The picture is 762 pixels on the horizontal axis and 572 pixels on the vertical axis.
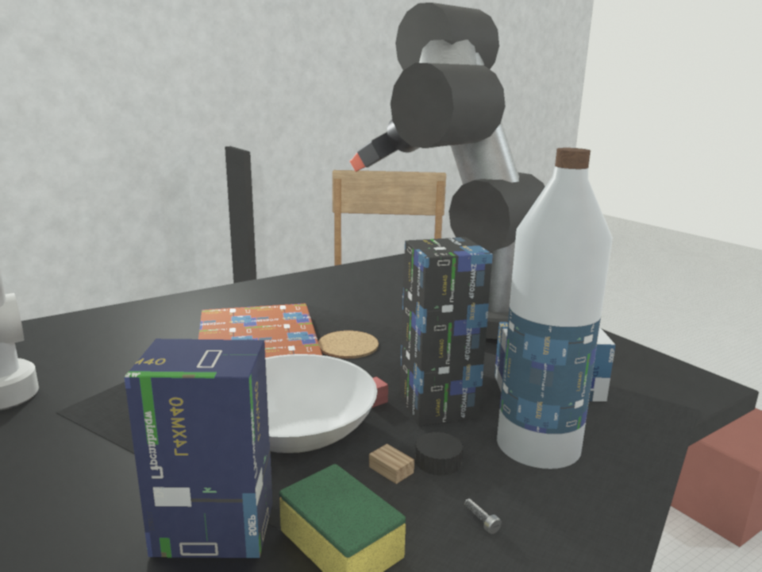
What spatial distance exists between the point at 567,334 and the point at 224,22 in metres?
2.793

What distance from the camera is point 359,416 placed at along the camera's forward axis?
61.3cm

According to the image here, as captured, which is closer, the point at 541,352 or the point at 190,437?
the point at 190,437

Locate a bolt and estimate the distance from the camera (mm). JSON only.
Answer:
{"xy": [488, 520], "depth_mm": 523}

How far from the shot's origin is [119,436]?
25.85 inches

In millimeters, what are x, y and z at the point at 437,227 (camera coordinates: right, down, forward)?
(213, -218, 2290)

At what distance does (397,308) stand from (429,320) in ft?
1.269

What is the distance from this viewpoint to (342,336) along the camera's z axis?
906 mm

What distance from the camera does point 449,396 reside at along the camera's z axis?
683 mm

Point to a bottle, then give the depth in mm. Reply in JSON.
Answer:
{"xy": [554, 318], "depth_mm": 565}

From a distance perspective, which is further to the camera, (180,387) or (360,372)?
(360,372)

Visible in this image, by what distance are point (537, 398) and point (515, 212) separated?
13.19 inches

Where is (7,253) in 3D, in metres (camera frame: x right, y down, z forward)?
(-1.527, -0.131, 2.500)

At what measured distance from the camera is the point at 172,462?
46.5cm

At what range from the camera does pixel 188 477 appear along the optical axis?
0.470 m

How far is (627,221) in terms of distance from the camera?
5.387 m

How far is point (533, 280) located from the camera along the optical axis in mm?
566

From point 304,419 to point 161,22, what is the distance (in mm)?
2541
